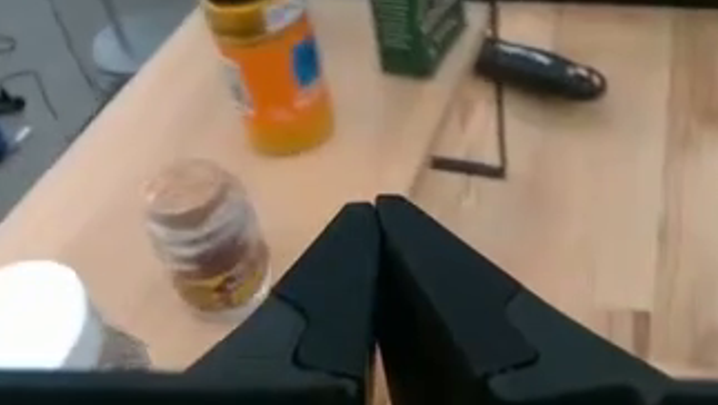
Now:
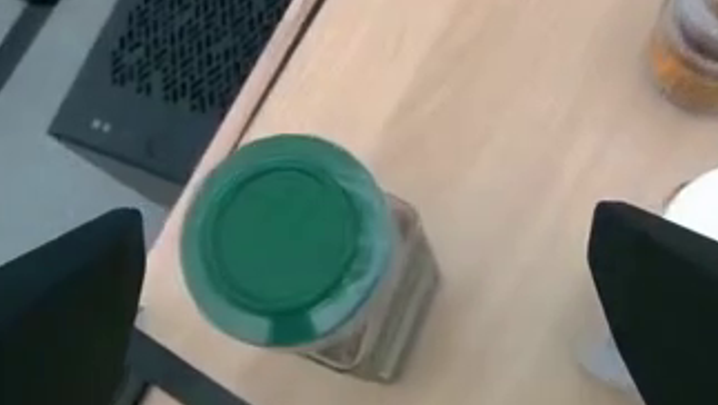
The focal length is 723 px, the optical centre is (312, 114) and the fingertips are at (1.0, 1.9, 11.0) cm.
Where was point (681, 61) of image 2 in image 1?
[179, 273]
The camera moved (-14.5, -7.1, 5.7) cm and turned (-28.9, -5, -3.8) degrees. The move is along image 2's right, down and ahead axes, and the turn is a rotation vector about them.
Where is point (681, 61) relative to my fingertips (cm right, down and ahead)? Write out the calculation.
Match in image 1: (179, 273)
Lens distortion: small
Without the rotation = (179, 273) rotated by (28.9, 5, 3.8) degrees = (245, -107)
Parallax in x = 245 - 681 = -436 px
Pixels from centre = 245 - 312 = -67 px
Depth = (focal length * move right - pixels from centre * move ahead) / parallax = (723 * (-14.5) - (-67) * 5.7) / (-436) = (-10483.5 - (-381.9)) / (-436) = -10101.6 / (-436) = 23.2 cm
Right of the camera = (x - centre x) * depth / focal length = (681 - 312) * 23.2 / 723 = 11.8 cm
Down from the camera = (y - centre y) * depth / focal length = (61 - 114) * 23.2 / 723 = -1.7 cm
From the fingertips = (right, down, depth) - fingertips = (11.8, -1.7, 23.2) - (1.0, 1.9, 11.0) = (10.8, -3.6, 12.2) cm
Is that point where the fingertips would close? no
